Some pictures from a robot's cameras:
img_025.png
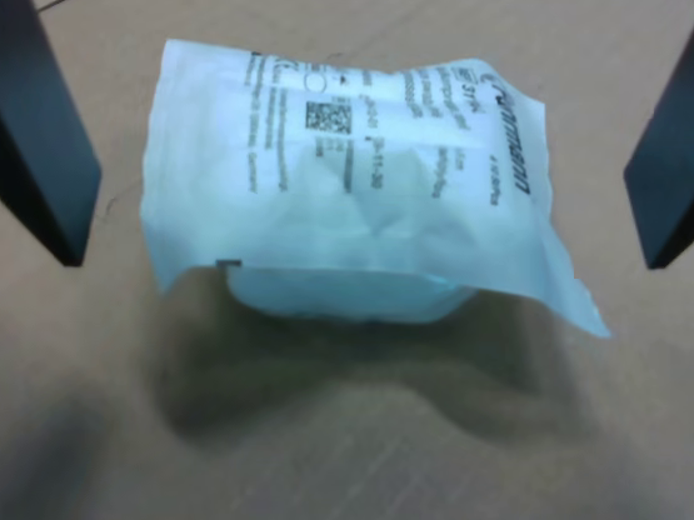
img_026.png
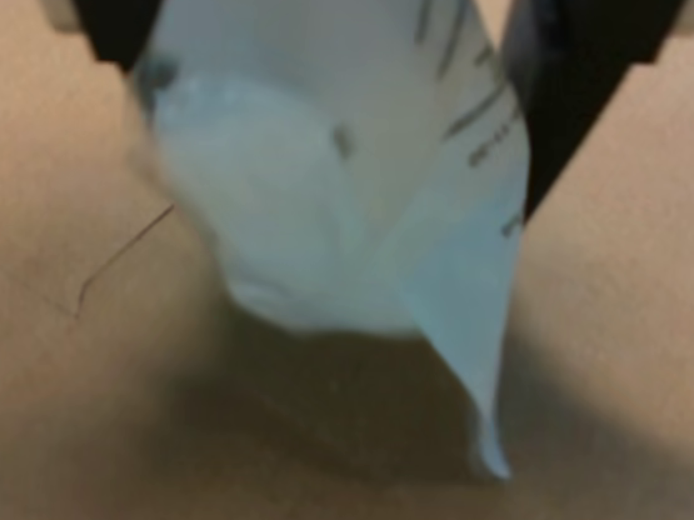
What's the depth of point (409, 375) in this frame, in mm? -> 116 mm.
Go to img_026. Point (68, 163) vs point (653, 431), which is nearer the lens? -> Point (653, 431).
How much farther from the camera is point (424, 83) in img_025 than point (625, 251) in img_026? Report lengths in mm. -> 31 mm.
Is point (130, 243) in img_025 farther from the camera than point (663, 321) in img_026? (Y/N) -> Y.
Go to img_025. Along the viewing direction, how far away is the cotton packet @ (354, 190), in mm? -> 133 mm.
